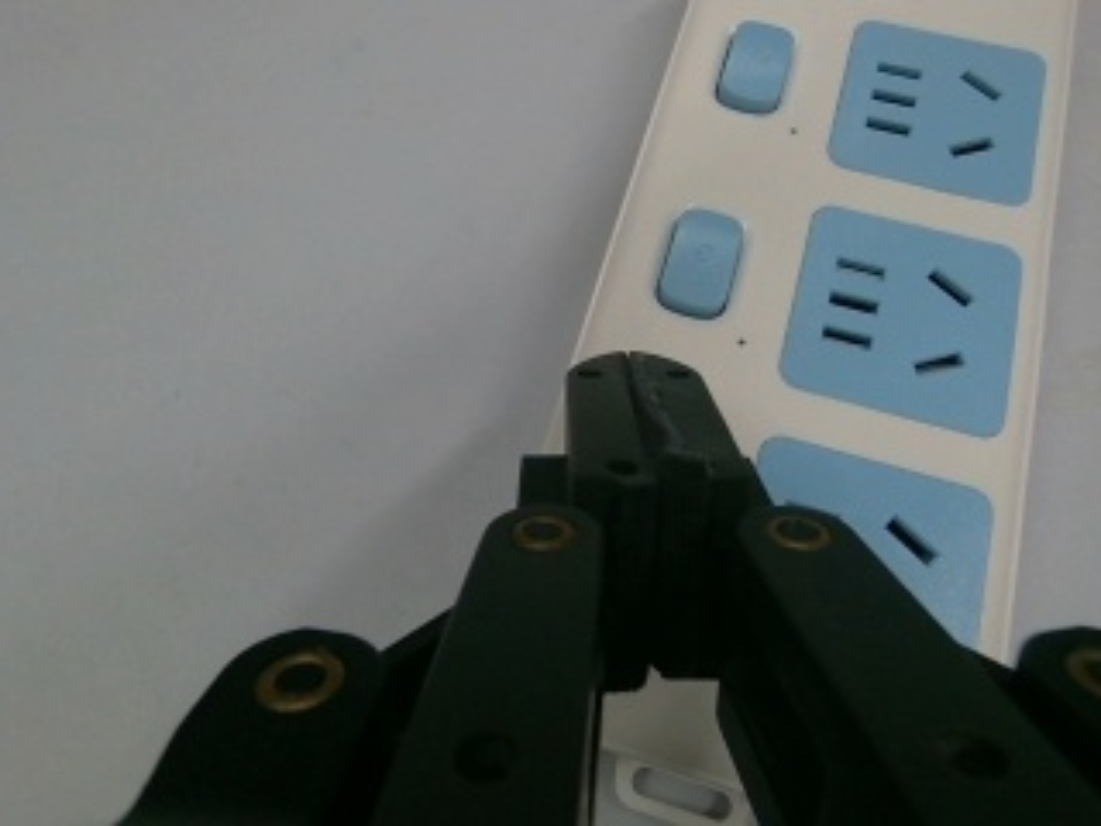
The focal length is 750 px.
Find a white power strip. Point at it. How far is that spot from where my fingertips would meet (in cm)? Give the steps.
Where the fingertips would meet: at (638, 463), depth ≈ 11.4 cm
White power strip: at (824, 270), depth ≈ 12.0 cm
Ahead = object depth - fingertip depth = 12.0 - 11.4 = 0.6 cm
Right of the fingertips ≈ 3.0 cm
Down from the fingertips ≈ -3.1 cm
Total distance = √(ahead² + right² + down²) = √(0.6² + 3.0² + (-3.1)²) = 4.4 cm
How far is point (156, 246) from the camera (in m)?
0.159
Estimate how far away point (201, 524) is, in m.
0.139
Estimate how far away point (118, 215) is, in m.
0.162
